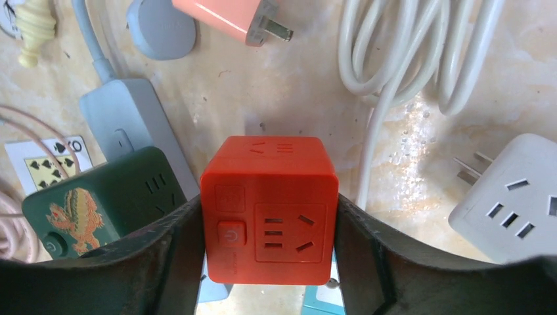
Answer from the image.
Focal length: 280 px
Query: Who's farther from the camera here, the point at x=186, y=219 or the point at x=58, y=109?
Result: the point at x=58, y=109
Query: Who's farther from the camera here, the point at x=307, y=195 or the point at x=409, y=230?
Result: the point at x=409, y=230
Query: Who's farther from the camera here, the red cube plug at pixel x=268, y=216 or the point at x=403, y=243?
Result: the red cube plug at pixel x=268, y=216
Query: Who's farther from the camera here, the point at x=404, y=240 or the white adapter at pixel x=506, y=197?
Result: the white adapter at pixel x=506, y=197
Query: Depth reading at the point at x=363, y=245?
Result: 0.094 metres
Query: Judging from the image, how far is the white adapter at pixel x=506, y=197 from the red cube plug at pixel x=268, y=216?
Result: 0.106 metres
